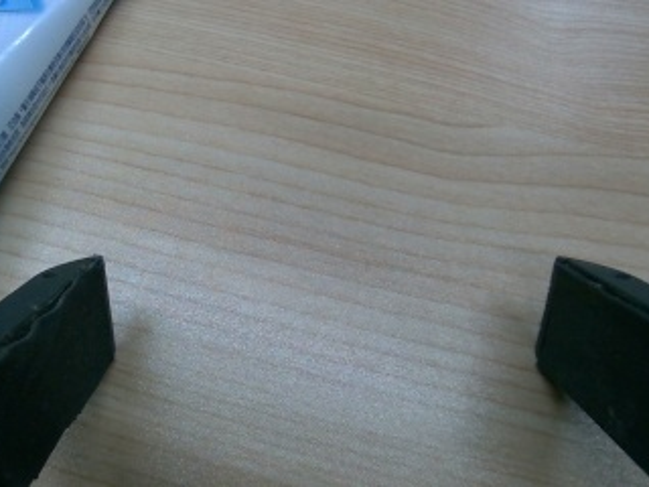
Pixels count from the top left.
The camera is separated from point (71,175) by 11.2 centimetres.
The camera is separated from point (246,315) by 10.1 centimetres.
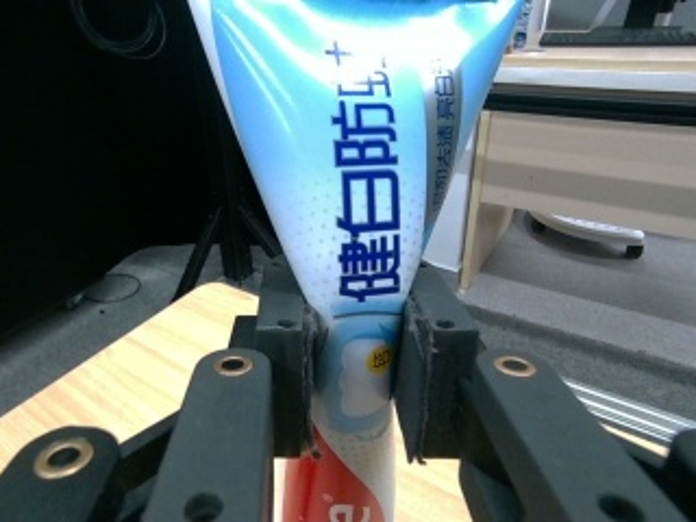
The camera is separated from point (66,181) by 131.1 centimetres.
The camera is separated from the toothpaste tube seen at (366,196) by 7.7 centimetres.
